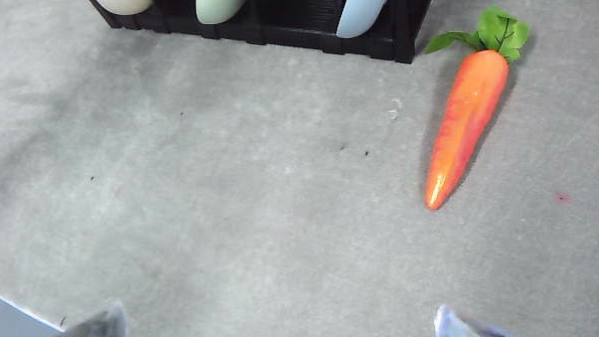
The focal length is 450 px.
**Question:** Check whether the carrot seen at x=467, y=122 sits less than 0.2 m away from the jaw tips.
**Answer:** No

